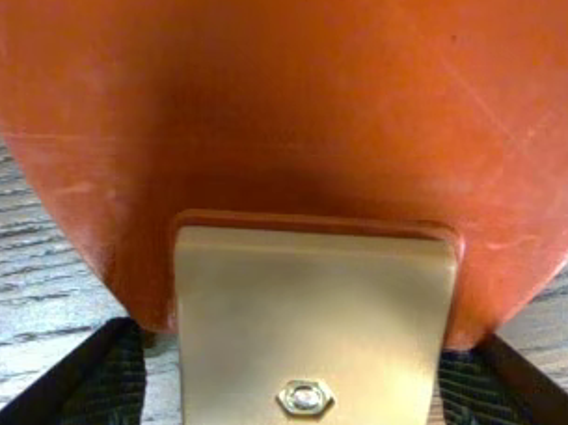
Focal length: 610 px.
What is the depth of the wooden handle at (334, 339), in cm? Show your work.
Real size ≈ 3.4 cm
Edges: (177, 339), (444, 339)
Apparent size = 444 - 177 = 267 px
Depth = focal length · real size / apparent size = 610 · 3.4 / 267 = 7.8 cm
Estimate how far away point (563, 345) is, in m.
0.097
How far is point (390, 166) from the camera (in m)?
0.073
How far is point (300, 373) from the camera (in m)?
0.079
